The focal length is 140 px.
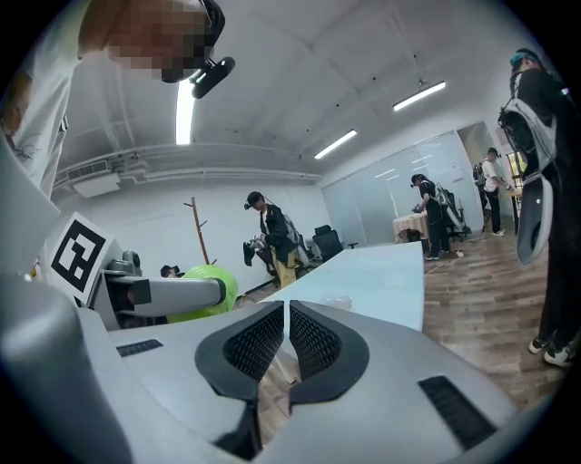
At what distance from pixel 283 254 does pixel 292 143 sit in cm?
313.1

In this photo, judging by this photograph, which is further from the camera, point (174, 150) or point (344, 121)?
point (344, 121)

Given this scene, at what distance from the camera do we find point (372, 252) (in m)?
1.03

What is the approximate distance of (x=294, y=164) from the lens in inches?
143.16

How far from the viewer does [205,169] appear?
2.20 metres

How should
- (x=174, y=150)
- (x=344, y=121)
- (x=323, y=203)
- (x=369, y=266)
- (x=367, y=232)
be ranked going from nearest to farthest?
(x=369, y=266) → (x=174, y=150) → (x=344, y=121) → (x=367, y=232) → (x=323, y=203)

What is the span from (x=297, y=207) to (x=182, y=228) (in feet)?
9.12

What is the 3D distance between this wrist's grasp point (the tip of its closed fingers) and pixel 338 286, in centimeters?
70.0

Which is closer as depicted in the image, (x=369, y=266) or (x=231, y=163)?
(x=369, y=266)

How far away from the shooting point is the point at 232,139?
100.75 inches

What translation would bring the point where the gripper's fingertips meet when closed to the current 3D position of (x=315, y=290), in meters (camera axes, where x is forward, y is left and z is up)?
(0.637, -0.154, -0.286)

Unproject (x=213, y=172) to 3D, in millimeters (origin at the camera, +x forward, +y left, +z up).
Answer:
(2325, 1468, 1142)

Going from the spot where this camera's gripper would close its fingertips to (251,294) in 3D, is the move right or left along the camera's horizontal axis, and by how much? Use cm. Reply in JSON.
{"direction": "left", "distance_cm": 81.5}

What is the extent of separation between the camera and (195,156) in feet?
7.47

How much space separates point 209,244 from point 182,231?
578mm

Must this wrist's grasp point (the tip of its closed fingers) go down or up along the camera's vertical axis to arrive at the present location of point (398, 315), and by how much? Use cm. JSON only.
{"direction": "down", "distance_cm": 22.5}

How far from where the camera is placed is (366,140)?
2866mm

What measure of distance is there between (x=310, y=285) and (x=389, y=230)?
3179 millimetres

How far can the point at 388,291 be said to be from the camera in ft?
1.60

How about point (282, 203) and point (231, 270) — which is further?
point (282, 203)

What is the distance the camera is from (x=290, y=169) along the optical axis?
11.595 feet

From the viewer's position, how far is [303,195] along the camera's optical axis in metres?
3.90

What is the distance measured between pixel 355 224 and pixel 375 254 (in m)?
2.90

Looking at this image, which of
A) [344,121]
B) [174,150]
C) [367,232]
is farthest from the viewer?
[367,232]

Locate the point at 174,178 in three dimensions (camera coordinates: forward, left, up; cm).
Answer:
(205.0, 218.2, 100.1)

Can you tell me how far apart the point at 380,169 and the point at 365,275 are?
327.3cm

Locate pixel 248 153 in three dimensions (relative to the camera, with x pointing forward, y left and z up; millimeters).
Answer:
(2904, 982, 1847)
